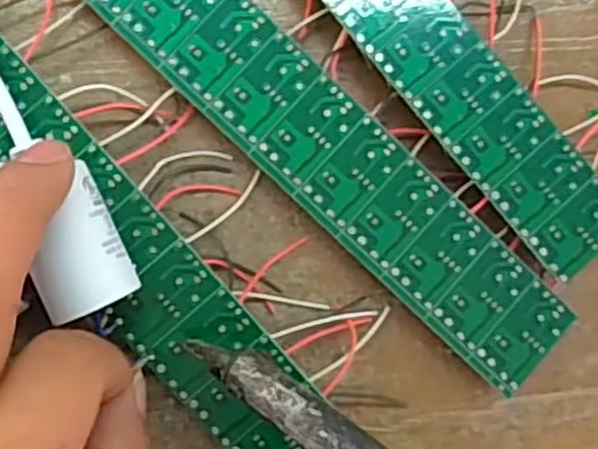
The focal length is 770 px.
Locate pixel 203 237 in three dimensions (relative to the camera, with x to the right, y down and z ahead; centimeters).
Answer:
(-3.3, 0.4, 26.1)

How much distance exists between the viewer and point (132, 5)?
24.8 centimetres

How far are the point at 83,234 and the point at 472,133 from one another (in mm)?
136

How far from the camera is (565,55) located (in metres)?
0.296

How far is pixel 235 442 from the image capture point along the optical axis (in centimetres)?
25.2

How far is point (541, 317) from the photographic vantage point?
0.278 metres

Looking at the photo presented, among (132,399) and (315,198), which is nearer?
(132,399)

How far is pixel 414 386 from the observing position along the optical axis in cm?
27.9

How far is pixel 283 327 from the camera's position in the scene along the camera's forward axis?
0.269 m

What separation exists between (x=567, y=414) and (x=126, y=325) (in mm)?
164

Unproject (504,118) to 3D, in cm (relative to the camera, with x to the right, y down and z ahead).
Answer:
(7.0, -3.7, 27.4)

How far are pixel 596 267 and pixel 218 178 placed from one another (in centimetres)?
14.5

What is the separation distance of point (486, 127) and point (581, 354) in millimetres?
92

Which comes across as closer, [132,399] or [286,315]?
[132,399]

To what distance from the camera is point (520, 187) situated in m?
0.273

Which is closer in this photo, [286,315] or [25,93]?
[25,93]

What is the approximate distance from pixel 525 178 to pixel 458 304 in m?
0.049

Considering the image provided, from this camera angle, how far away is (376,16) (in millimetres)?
265

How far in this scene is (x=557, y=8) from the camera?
29.5 cm

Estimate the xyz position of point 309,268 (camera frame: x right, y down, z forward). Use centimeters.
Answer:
(0.3, 1.5, 27.2)

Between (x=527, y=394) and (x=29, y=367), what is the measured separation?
0.598 ft
